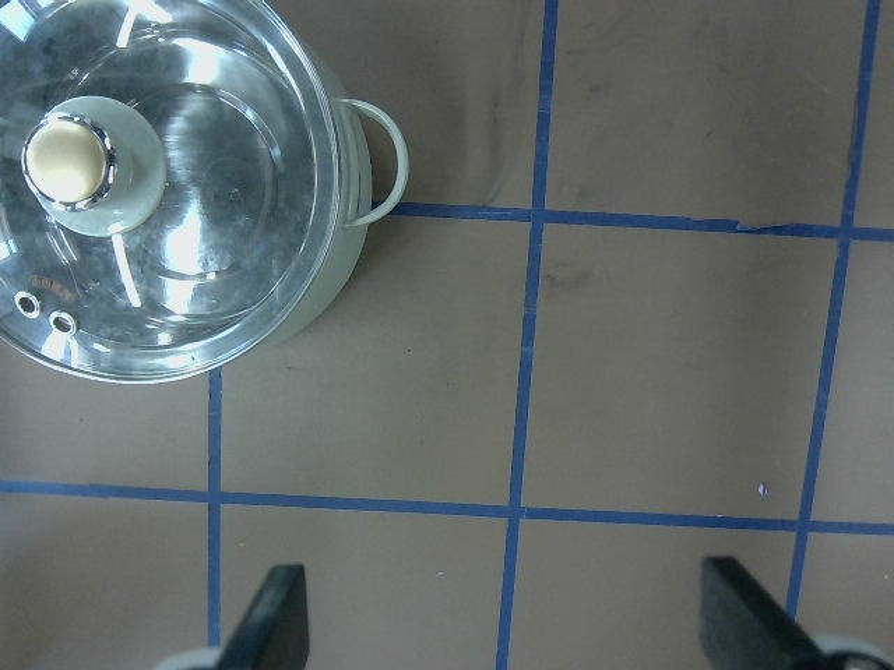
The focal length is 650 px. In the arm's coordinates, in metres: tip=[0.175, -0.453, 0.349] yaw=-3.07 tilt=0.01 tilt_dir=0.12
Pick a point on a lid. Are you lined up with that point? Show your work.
Lid: pixel (106, 203)
Spot straight below the gripper: (470, 367)
Gap right in the picture ≈ -0.178 m
Gap up in the picture ≈ 0.112 m
Picture right, in the arm's axes = (cos(yaw), sin(yaw)) = (cos(-3.07), sin(-3.07)) = (-0.997, -0.072)
Picture up, in the arm's axes = (-sin(yaw), cos(yaw)) = (0.072, -0.997)
Move = gap right × picture right + gap up × picture up = -0.178 × (-0.997, -0.072) + 0.112 × (0.072, -0.997) = (0.186, -0.099) m
New position = tip + move = (0.175, -0.453) + (0.186, -0.099) = (0.361, -0.552) m
Length of the move = √(0.186² + (-0.099)²) = 0.211 m
Lined up (within 0.02 m)? 0.211 ≥ 0.02, so no
